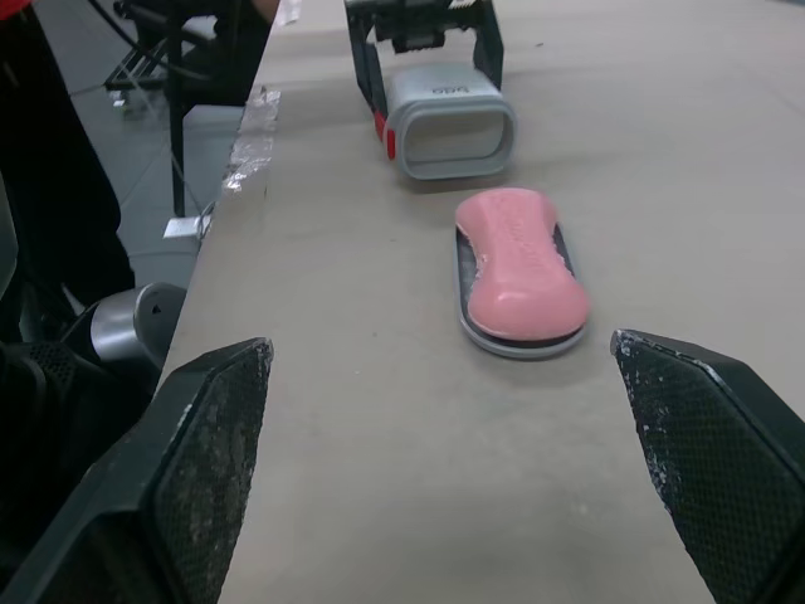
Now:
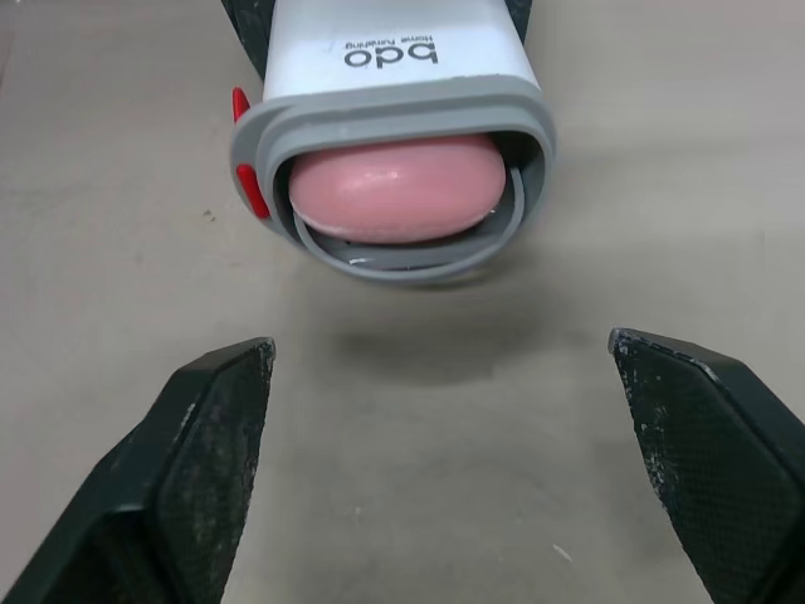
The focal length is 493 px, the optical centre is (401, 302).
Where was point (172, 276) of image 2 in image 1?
[377, 257]
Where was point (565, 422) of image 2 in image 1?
[613, 307]
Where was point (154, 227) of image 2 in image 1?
[361, 237]
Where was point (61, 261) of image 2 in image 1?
[311, 253]
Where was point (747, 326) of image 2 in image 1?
[709, 267]
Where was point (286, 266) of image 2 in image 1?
[441, 250]
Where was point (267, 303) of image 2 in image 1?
[434, 266]
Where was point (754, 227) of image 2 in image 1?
[704, 226]
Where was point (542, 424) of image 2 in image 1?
[600, 309]
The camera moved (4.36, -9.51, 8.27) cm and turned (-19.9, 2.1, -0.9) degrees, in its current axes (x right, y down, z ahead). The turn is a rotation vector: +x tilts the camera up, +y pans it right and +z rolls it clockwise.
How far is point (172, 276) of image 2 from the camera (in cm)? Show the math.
In image 1: (377, 257)
Lens distortion: small
With the camera's turn undone = (377, 257) rotated by (19.9, -2.1, 0.9) degrees = (358, 70)
Parallax in y = 70 - 276 = -206 px
Pixels from centre = 70 - 302 = -232 px
Depth = (focal length * move down - pixels from centre * move ahead) / parallax = (493 * (-9.51) - (-232) * 8.27) / (-206) = (-4688.43 - (-1918.64)) / (-206) = -2769.79 / (-206) = 13.4 cm
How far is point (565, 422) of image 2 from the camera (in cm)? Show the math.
In image 1: (613, 307)
Lens distortion: small
With the camera's turn undone = (613, 307) rotated by (19.9, -2.1, 0.9) degrees = (605, 134)
Parallax in y = 134 - 422 = -288 px
Pixels from centre = 134 - 302 = -168 px
Depth = (focal length * move down - pixels from centre * move ahead) / parallax = (493 * (-9.51) - (-168) * 8.27) / (-288) = (-4688.43 - (-1389.36)) / (-288) = -3299.07 / (-288) = 11.5 cm
